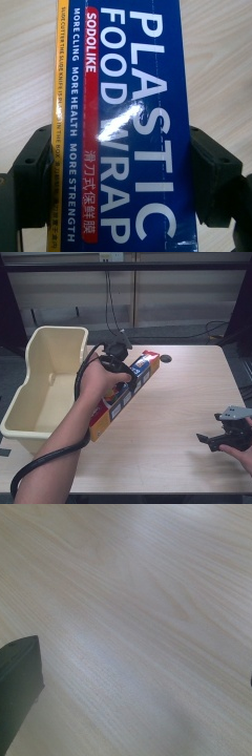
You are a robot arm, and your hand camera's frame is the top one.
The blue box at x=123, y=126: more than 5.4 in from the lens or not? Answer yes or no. no
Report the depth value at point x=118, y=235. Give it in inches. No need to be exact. 3 in
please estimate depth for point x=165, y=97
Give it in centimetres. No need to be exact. 10 cm
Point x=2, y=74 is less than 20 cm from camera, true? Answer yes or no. no
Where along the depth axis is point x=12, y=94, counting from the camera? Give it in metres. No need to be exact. 0.24 m
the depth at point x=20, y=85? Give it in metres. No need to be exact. 0.24 m
